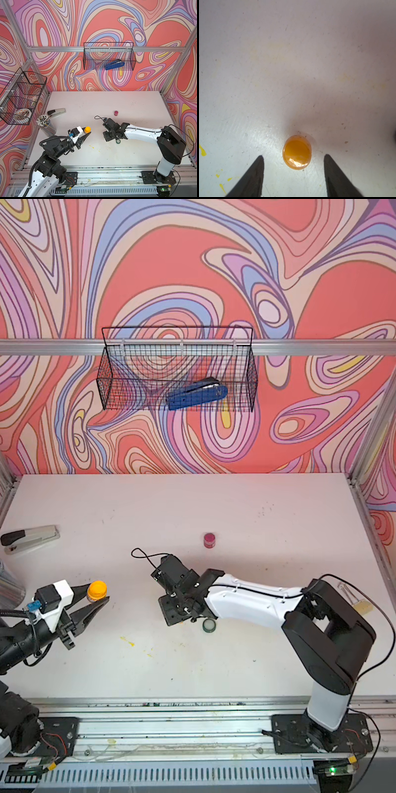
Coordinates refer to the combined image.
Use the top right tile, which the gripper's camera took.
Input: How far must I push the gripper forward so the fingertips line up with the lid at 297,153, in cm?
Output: Close to 2.0 cm.
